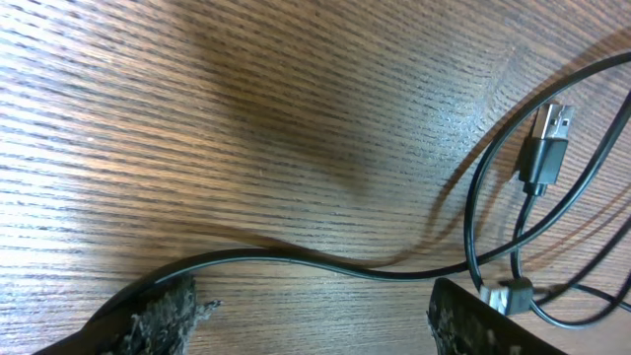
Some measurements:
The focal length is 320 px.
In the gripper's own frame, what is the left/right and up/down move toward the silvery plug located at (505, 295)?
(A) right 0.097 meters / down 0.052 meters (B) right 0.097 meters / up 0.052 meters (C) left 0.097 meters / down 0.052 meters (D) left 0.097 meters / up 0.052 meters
A
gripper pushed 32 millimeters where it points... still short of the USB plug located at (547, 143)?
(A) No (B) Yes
B
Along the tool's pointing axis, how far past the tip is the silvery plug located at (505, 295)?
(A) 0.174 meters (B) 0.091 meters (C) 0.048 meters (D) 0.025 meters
C
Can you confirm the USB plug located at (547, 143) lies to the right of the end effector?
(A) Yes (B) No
A
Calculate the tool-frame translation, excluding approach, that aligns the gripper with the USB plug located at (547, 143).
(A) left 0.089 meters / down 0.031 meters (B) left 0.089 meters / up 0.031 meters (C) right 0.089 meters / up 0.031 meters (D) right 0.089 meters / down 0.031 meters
C
